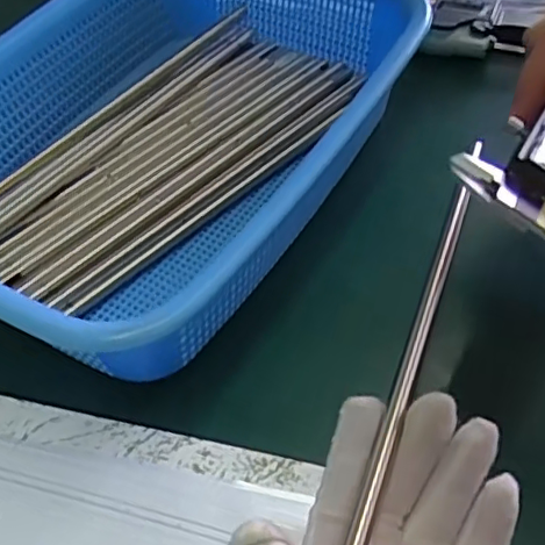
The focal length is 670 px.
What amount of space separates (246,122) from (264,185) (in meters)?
0.05

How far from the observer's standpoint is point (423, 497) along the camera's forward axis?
241mm

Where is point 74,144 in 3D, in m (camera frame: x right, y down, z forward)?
(-0.114, -0.074, 0.380)

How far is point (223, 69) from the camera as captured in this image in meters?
0.43

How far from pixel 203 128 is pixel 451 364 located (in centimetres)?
19.6

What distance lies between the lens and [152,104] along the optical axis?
40.7 centimetres

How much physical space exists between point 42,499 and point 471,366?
22.8 centimetres

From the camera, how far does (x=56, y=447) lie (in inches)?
11.67

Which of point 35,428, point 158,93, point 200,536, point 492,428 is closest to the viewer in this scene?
point 492,428

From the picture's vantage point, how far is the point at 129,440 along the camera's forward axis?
299 mm

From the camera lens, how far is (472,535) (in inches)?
9.28

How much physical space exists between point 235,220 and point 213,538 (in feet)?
0.56

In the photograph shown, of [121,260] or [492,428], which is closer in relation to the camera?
[492,428]

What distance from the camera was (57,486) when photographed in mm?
280

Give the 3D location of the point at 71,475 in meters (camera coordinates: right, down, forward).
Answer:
(-0.084, 0.085, 0.282)

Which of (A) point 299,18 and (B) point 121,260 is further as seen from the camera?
(A) point 299,18

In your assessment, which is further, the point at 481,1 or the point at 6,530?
the point at 481,1

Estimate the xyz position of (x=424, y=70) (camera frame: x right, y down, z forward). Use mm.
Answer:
(98, -131, 438)

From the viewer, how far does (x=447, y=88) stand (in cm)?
43.5

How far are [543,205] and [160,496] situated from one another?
182mm

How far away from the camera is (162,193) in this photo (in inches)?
14.63

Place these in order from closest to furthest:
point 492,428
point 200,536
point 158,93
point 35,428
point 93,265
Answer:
point 492,428
point 200,536
point 35,428
point 93,265
point 158,93

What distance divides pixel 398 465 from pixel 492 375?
0.16 meters
